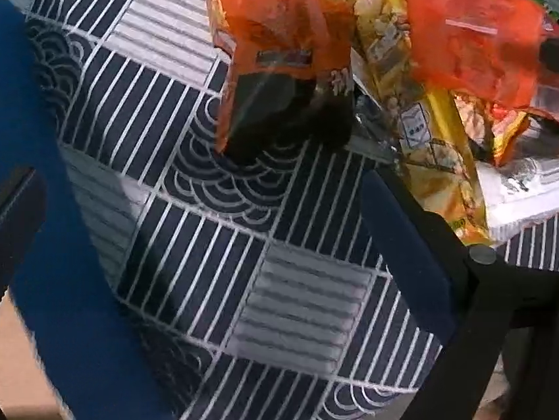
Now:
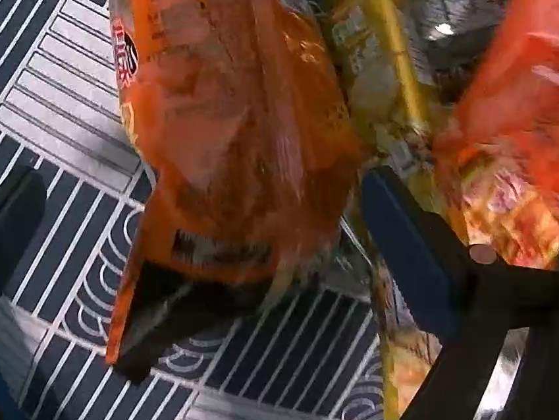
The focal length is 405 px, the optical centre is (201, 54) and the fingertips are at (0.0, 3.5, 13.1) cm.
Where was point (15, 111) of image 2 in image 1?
[121, 37]
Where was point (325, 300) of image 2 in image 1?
[354, 160]
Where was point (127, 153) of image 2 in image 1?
[204, 60]
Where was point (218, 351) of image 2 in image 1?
[281, 205]
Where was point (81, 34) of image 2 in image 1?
out of view
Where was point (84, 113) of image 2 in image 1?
[171, 35]
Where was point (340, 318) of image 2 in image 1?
[367, 175]
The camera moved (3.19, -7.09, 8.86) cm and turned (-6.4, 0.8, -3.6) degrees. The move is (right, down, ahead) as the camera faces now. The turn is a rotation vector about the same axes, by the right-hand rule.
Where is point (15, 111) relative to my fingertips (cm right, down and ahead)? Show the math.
Same point in image 1: (121, 37)
Lens distortion: large, but it mostly cancels out here
With the camera's turn undone = (121, 37) rotated by (6.4, -0.8, 3.6) degrees = (117, -14)
Disparity in y = -14 − 111 = -125 px
Pixels from centre = -14 − 54 = -68 px
Depth = (focal length × move down − pixels from centre × move ahead) / disparity = (405 × (-7.09) − (-68) × 8.86) / (-125) = (-2871.45 − (-602.48)) / (-125) = -2268.97 / (-125) = 18.2 cm
Right of the camera ≈ -9.1 cm
Down from the camera ≈ 2.8 cm
From the fingertips = (right, down, depth) − fingertips = (-9.1, 2.8, 18.2) − (0.0, 3.5, 13.1) = (-9.1, -0.7, 5.1) cm
Is that point where the fingertips would close? no
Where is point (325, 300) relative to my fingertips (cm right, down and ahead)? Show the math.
Same point in image 1: (354, 160)
Lens distortion: too large to triangulate
Estimated depth ≈ 16.3 cm
Right of the camera ≈ 6.0 cm
Down from the camera ≈ 11.9 cm
From the fingertips = (right, down, depth) − fingertips = (6.0, 11.9, 16.3) − (0.0, 3.5, 13.1) = (6.0, 8.4, 3.2) cm
Is that point where the fingertips would close? no
